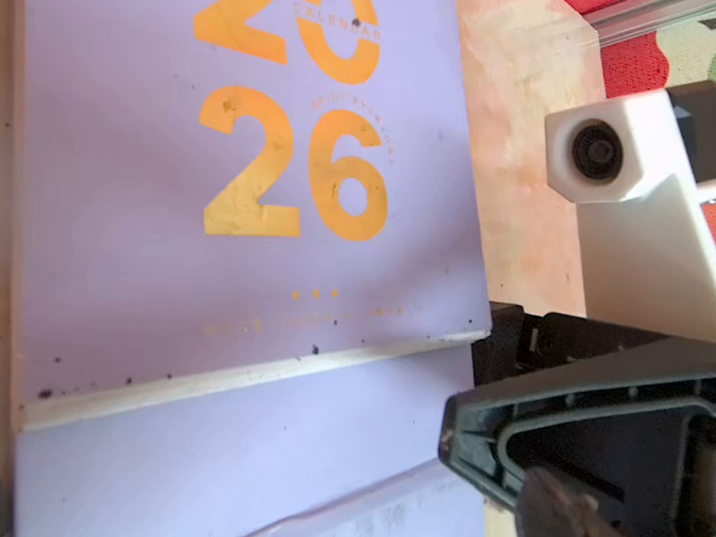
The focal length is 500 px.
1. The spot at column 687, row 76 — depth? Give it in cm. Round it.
It's roughly 58 centimetres from the lens.
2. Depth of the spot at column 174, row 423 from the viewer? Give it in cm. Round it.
That's 11 centimetres.
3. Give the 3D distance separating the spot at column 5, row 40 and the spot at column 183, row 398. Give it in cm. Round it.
Approximately 8 centimetres.
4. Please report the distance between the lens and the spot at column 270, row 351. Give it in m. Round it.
I'd say 0.13 metres.
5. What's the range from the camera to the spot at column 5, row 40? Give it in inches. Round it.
It's 3 inches away.
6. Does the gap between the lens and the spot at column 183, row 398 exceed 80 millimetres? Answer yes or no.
Yes.
